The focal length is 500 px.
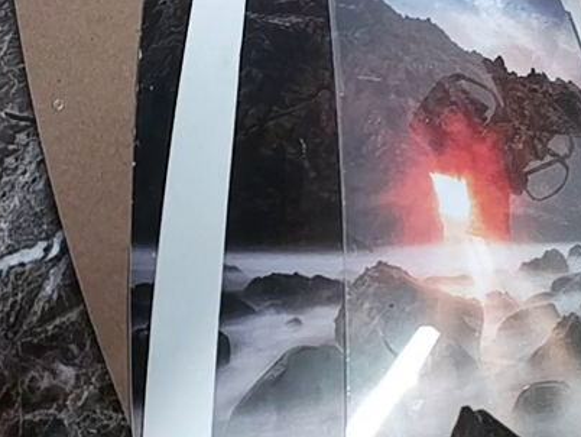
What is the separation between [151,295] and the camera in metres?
0.178

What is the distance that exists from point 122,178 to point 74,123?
0.030m

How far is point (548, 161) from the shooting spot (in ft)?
0.865

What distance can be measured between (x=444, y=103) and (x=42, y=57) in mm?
196

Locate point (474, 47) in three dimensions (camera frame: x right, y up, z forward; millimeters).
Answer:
(110, 99, 267)

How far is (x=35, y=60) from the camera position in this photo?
7.19 inches

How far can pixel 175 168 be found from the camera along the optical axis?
19.3 centimetres

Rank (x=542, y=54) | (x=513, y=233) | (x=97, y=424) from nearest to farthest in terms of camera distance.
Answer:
(x=97, y=424) → (x=513, y=233) → (x=542, y=54)

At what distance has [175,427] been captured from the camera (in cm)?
16.9

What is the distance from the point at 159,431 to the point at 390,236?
0.126m

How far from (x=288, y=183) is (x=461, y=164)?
9.4cm

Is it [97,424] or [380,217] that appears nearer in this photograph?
[97,424]

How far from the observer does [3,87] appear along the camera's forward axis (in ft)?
0.591

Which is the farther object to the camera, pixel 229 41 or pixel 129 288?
pixel 229 41

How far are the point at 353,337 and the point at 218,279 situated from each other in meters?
0.060

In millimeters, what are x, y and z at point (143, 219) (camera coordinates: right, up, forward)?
(-56, -1, 184)

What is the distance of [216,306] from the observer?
186 mm

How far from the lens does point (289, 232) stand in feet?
0.662

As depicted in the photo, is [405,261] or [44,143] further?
[405,261]

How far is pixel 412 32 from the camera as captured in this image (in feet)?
0.829

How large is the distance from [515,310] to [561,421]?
70mm

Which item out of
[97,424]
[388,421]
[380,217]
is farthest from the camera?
[380,217]

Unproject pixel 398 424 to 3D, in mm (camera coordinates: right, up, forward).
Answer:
(47, -88, 198)
